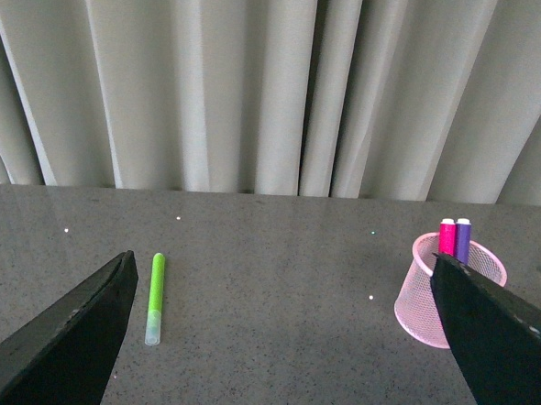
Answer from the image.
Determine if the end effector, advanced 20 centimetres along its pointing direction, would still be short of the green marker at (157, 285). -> Yes.
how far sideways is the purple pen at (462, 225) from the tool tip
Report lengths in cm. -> Something like 21.8 centimetres to the right.
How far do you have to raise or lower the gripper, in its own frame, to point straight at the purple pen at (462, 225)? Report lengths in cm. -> In gripper coordinates, the vertical correction needed to align with the purple pen at (462, 225) is 15.4 centimetres down.
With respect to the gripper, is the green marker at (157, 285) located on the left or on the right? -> Hmm, left.
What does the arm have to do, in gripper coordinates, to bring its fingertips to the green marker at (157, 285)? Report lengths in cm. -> Shift 12.0 centimetres to the left, 25.7 centimetres down and 25.5 centimetres forward.
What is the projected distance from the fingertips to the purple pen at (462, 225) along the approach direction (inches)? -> About 9.3 inches along the axis.
